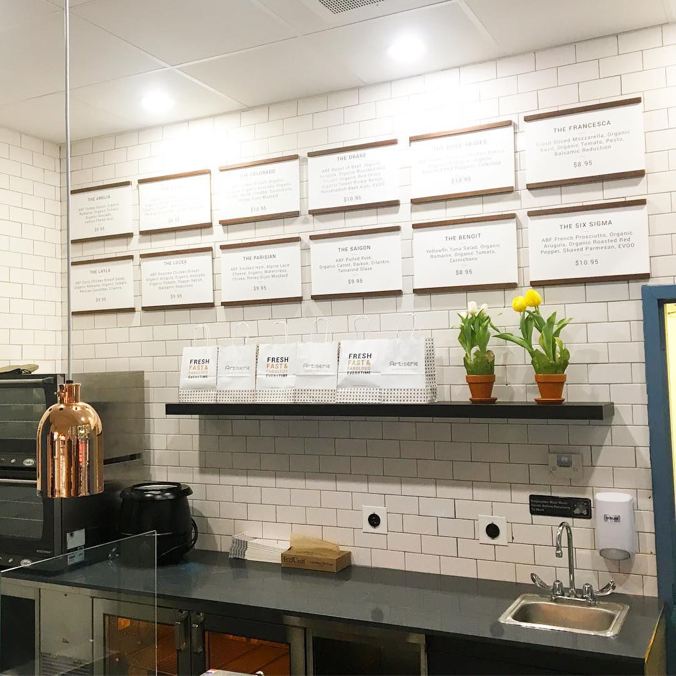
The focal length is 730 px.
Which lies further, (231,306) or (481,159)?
(231,306)

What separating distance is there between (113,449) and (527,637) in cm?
212

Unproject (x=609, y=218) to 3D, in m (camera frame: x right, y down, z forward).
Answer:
(1.05, -0.46, 2.82)

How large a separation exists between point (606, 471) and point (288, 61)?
6.88ft

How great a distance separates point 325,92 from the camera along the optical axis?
11.2ft

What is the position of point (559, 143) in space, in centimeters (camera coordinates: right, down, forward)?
(89, -78, 292)

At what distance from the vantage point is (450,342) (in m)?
3.11

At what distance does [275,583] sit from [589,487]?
1327 mm

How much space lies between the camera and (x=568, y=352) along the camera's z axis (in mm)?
2713

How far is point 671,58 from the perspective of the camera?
275cm

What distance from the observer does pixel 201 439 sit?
3.63 m

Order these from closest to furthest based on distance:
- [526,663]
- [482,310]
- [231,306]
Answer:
1. [526,663]
2. [482,310]
3. [231,306]

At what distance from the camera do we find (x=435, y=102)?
317 centimetres

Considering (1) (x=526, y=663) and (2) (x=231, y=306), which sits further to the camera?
(2) (x=231, y=306)

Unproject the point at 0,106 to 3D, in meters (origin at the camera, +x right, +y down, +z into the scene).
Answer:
(-1.61, -1.11, 3.49)

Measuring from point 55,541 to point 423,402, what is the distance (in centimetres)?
170

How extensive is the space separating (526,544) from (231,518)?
1.41 meters

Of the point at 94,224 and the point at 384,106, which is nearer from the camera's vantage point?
the point at 384,106

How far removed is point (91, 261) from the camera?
157 inches

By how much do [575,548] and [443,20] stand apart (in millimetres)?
2071

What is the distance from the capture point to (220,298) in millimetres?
3643

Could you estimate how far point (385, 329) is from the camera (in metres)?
3.25

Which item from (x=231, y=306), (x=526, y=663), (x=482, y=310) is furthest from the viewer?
(x=231, y=306)
